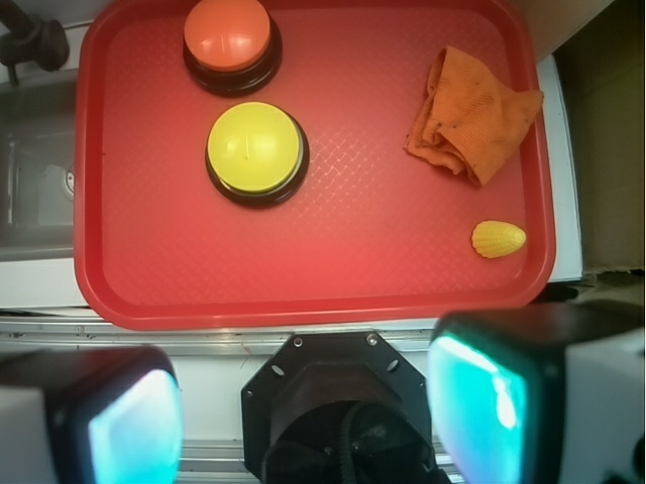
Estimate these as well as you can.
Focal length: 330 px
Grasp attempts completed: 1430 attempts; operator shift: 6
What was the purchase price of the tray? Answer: The purchase price of the tray cannot be determined from the photo.
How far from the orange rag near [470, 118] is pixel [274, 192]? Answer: about 6.7in
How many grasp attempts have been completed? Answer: A total of 1430 grasp attempts have been completed.
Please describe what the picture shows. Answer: The picture shows a red tray holding two round domed buttons, one orange and one yellow, along with an orange cloth and a small ridged yellow object, with parts of a gripper visible along the bottom edge.
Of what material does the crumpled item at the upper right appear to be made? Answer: It appears to be made of fabric.
